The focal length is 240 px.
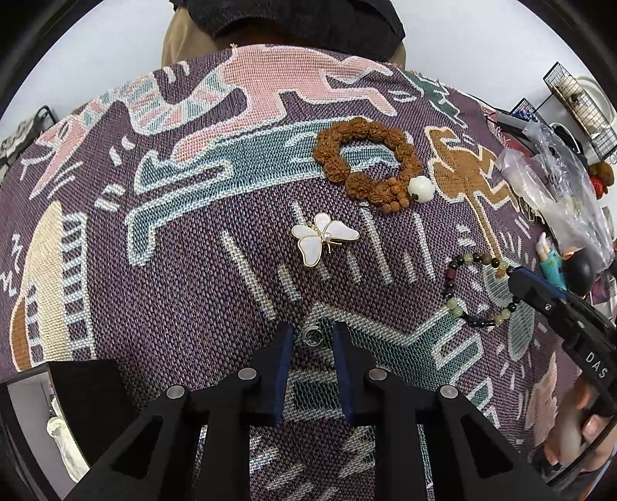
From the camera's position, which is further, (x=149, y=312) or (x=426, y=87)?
(x=426, y=87)

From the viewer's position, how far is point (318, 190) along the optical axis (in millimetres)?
159

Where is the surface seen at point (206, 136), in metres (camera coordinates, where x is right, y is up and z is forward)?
(-0.083, 0.105, 0.155)

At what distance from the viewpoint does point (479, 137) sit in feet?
0.827

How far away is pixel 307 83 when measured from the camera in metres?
0.200

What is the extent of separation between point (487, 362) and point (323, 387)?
0.145 m

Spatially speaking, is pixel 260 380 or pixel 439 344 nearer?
pixel 260 380

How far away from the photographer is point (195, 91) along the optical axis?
0.167 m

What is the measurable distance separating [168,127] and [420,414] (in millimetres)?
252

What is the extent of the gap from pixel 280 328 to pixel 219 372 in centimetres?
4.3

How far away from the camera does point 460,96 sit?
0.271 m

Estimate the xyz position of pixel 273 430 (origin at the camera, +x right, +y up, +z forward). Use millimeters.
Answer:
(-21, -92, 110)

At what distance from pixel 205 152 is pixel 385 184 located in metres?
0.134

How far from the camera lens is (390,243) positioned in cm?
15.8

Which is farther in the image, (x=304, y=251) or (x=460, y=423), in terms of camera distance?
(x=304, y=251)

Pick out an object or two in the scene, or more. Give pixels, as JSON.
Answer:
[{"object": "small ring", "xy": [311, 336]}]

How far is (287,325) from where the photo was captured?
0.398 ft

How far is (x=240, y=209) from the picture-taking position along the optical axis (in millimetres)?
143
